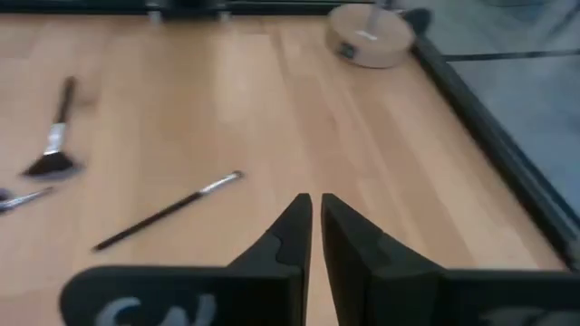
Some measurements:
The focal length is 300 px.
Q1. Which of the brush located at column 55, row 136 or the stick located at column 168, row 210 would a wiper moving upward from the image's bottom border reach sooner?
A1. the stick

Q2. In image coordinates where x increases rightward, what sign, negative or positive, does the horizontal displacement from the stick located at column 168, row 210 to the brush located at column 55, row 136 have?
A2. negative

